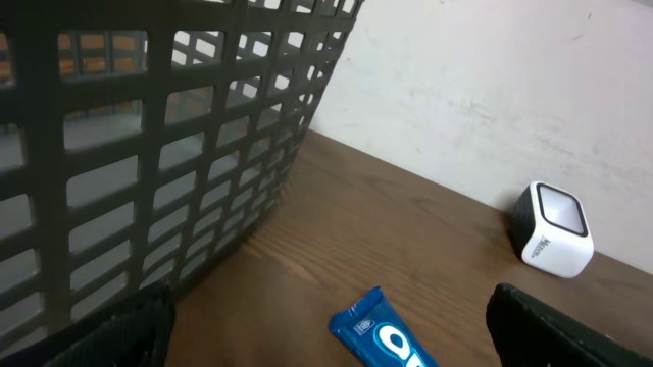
range to the surface at (x=155, y=272) (inches) = 7.4
the surface at (x=154, y=158) camera range (inches) = 5.2
the surface at (x=193, y=258) depth value (inches) = 9.1
the surface at (x=353, y=154) distance from lens (inches) = 23.6
closest between the surface at (x=451, y=83) and the surface at (x=283, y=22) = surface at (x=283, y=22)
the surface at (x=521, y=93) camera depth (inches) = 20.3
